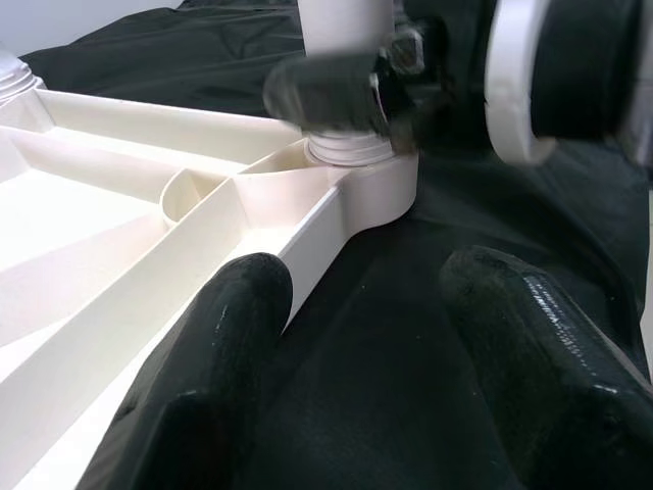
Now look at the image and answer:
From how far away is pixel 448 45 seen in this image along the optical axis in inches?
4.61

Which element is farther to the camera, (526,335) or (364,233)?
(364,233)

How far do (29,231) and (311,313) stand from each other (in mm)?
162

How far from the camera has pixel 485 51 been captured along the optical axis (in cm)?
11.0

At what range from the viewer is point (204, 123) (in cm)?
23.2

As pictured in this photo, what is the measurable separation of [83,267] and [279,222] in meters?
0.088

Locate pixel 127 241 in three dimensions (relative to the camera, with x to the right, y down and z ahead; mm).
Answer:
(-92, -1, 189)

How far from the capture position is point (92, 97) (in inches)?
10.46

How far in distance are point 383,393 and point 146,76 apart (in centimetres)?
34.4

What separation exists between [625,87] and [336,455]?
5.05 inches

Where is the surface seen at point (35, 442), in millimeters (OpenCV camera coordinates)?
(-94, 63, 132)

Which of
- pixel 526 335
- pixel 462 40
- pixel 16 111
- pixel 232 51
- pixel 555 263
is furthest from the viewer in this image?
pixel 232 51

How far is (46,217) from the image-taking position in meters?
0.223

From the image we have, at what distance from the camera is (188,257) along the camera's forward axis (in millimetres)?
175

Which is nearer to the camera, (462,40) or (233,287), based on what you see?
(233,287)

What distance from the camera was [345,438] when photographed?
129 millimetres

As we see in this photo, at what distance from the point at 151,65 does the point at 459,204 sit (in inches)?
12.44

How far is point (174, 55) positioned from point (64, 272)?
0.280 m

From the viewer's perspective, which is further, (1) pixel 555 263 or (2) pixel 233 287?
(1) pixel 555 263

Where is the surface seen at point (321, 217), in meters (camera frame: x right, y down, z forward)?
(-0.003, -0.011, 0.170)

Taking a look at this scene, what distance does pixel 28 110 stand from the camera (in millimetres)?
279

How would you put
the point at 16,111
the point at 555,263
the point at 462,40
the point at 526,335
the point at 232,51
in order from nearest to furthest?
1. the point at 526,335
2. the point at 462,40
3. the point at 555,263
4. the point at 16,111
5. the point at 232,51

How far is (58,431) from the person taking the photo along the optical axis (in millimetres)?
138
